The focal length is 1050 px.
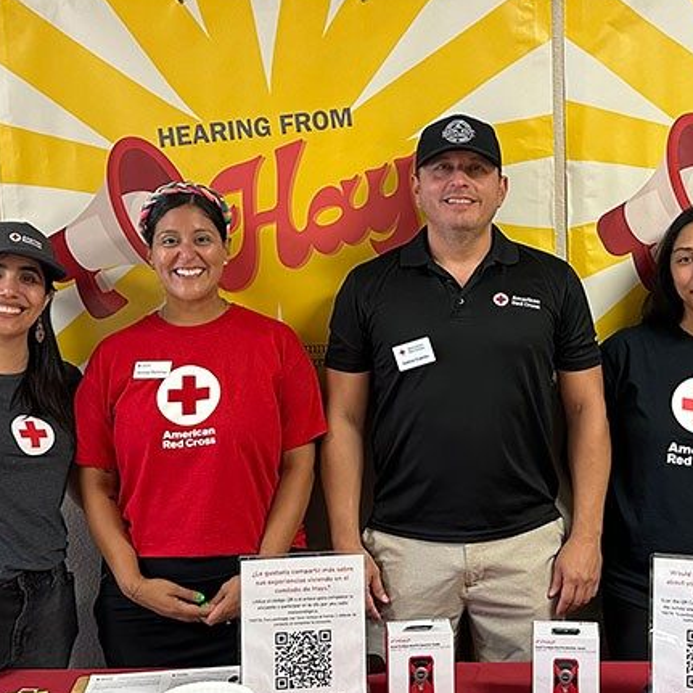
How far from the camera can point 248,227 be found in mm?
2455

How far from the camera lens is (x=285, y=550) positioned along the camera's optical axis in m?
2.18

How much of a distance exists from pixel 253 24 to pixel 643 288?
3.53 ft

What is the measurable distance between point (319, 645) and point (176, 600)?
23.8 inches

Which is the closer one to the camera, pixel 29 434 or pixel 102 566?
pixel 29 434

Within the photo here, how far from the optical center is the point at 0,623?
2.10 meters

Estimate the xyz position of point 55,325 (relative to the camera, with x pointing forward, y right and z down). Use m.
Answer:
(2.48, -0.66, -0.05)

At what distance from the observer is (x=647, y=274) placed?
7.82ft

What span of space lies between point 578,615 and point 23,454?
1249mm

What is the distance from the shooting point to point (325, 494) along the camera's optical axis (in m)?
2.29

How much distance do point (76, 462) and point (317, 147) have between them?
2.84 feet

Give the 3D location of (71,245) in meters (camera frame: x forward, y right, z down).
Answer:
(2.47, -0.62, -0.23)

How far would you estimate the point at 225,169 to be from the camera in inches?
95.8

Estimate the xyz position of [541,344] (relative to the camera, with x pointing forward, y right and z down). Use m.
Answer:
(2.15, 0.40, 0.00)

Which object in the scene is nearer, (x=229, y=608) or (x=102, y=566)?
(x=229, y=608)

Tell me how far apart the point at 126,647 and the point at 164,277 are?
2.49 feet

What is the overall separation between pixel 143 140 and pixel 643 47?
3.80 ft

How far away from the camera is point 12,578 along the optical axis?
2.09 metres

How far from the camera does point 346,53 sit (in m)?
2.38

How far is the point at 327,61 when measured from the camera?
7.84 feet
